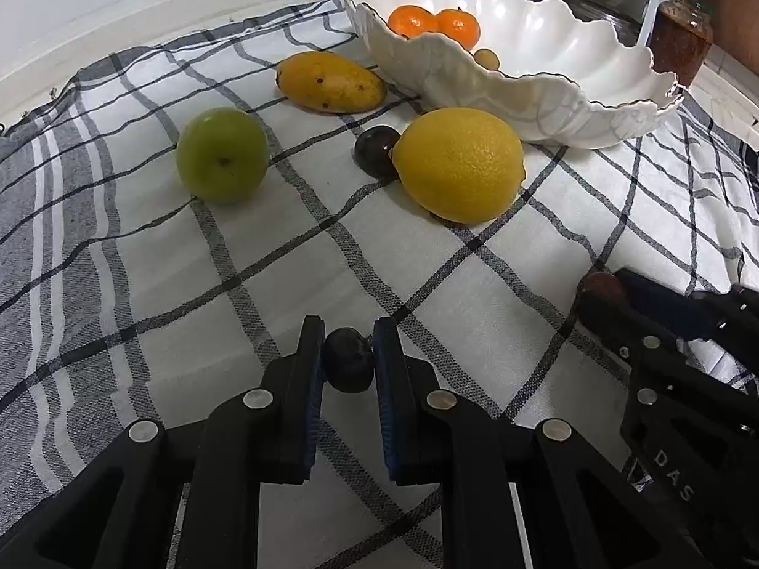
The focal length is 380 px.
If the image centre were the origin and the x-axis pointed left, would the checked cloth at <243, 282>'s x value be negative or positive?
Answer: positive
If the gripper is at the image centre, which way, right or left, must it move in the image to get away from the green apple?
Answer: right
